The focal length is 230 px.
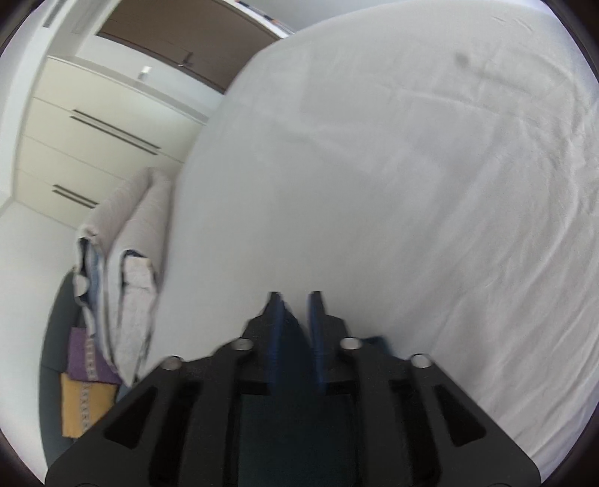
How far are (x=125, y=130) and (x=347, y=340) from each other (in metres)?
2.310

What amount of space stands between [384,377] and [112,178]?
2421 mm

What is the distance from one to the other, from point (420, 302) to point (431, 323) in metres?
0.012

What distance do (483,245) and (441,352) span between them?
0.051 meters

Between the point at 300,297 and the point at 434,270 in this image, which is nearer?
the point at 434,270

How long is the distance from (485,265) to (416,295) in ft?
0.120

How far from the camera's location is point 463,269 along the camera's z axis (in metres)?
0.084

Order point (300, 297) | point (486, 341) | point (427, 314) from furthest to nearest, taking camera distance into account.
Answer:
point (300, 297)
point (427, 314)
point (486, 341)

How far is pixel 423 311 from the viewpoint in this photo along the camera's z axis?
0.305 ft

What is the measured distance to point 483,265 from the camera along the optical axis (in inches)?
3.03

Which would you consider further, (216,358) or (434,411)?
(216,358)

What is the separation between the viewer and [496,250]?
0.240 feet

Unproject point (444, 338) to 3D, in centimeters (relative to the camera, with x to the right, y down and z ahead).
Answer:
(6.4, 4.2, 8.1)

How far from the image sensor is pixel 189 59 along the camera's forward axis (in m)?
1.498

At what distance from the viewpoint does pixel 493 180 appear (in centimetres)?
7.8

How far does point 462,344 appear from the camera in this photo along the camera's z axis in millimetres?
74

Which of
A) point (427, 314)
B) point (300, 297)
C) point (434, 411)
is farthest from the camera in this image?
point (300, 297)

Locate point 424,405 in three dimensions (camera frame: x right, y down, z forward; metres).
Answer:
(0.036, 0.047, 0.047)

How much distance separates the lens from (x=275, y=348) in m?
0.081

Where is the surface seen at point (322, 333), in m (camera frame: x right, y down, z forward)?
(0.009, 0.037, 0.088)

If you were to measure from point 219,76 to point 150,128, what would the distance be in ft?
2.757

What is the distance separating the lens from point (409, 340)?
0.307 feet

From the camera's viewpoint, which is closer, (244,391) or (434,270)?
(244,391)
